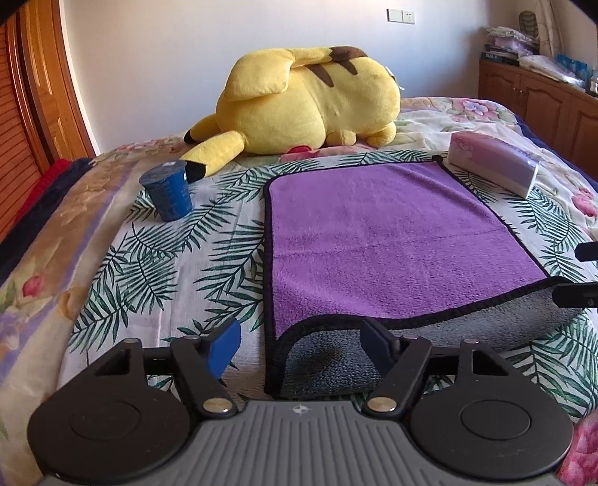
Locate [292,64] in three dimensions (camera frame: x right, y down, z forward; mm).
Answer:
(-18, -382, 449)

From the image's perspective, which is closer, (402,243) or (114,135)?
(402,243)

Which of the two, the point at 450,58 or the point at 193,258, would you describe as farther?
the point at 450,58

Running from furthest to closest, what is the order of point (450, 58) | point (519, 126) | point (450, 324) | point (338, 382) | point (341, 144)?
point (450, 58) > point (519, 126) > point (341, 144) > point (450, 324) > point (338, 382)

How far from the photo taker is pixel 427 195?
33.2 centimetres

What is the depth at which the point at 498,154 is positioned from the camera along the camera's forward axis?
12.95 inches

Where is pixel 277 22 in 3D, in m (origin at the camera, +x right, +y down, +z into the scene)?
(-0.129, -1.233, 1.056)

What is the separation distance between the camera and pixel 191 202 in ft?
1.183

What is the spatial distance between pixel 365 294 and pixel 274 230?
0.125m

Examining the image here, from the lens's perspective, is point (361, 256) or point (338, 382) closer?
point (338, 382)

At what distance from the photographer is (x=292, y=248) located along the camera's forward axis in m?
0.272

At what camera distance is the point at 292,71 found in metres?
0.459

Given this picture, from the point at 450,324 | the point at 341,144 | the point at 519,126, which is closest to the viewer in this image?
the point at 450,324

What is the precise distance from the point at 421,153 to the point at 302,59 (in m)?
0.297

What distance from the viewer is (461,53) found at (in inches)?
45.94

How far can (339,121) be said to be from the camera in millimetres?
505

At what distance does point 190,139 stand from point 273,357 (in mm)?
671

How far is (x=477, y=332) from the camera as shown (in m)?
0.168

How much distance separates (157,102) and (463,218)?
163.1cm

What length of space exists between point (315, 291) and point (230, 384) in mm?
101

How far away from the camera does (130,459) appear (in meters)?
0.036

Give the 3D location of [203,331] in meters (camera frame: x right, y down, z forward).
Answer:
(-0.081, 0.059, 0.213)

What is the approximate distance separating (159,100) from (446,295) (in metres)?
1.673
